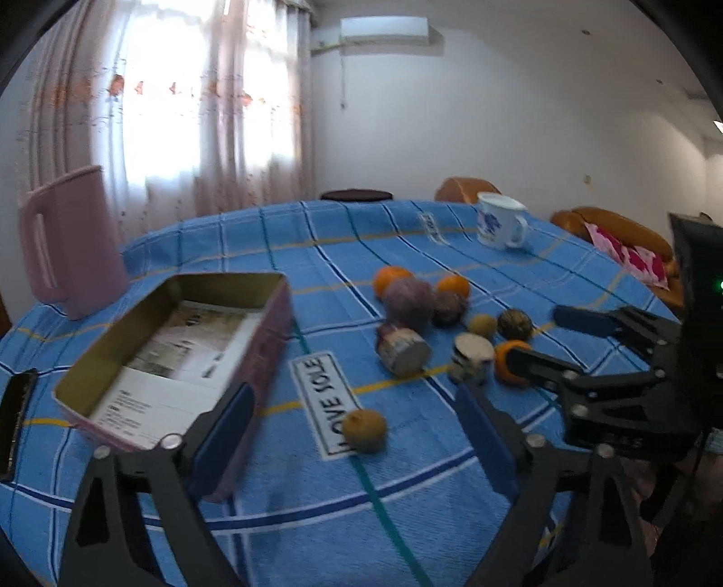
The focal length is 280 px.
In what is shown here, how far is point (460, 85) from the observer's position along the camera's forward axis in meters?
1.75

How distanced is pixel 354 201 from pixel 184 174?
1273mm

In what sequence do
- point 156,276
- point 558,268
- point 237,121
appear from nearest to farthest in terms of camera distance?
point 156,276, point 558,268, point 237,121

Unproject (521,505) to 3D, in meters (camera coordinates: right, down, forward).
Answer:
(0.041, 0.048, 0.045)

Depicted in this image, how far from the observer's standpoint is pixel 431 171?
2257mm

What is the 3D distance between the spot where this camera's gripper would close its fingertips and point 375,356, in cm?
9.4

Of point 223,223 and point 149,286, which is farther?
point 223,223

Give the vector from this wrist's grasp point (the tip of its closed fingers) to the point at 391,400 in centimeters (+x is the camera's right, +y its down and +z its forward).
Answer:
(2.7, 2.9, 5.3)

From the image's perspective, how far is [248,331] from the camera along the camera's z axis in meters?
0.25

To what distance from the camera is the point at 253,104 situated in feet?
4.45

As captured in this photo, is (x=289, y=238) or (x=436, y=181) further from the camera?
(x=436, y=181)

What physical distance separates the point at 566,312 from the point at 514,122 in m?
2.73

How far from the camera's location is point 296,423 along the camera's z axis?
0.542 ft

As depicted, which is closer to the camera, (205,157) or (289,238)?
(289,238)

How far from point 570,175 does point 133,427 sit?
10.639 ft

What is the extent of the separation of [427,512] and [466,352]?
0.11 m

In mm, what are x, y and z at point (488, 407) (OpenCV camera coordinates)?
(49, 36, 88)

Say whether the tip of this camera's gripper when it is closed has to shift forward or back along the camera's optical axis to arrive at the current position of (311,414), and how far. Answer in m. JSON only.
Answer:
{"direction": "forward", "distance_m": 0.041}

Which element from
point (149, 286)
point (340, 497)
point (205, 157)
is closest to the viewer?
point (340, 497)

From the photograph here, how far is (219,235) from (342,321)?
30.2cm

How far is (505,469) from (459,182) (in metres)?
1.66

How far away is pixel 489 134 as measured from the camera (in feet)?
6.35

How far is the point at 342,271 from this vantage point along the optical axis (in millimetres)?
366

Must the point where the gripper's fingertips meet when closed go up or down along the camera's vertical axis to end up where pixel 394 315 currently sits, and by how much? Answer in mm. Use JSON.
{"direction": "up", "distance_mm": 29}

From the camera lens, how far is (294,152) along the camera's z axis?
2.00 meters

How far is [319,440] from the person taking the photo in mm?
155

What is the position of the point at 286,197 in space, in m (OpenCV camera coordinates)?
(-0.541, -0.893, 2.056)
